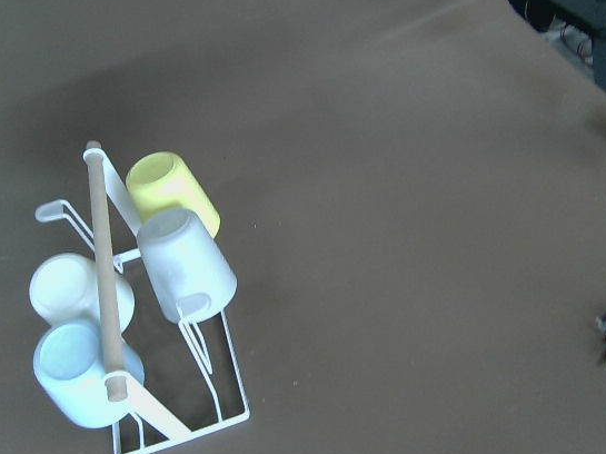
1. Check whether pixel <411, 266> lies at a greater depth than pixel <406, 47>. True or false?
False.
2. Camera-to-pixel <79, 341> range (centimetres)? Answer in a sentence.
Its depth is about 39.3 cm.
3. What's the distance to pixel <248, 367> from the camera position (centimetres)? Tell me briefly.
Depth: 52.2 cm.
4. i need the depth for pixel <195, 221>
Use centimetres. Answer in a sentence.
The depth is 42.8 cm.
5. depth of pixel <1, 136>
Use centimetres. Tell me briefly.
Maybe 76.8 cm.
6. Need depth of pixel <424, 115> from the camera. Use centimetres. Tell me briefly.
69.6 cm or so.
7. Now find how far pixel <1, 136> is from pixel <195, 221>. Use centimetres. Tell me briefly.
About 51.9 cm, straight-line.
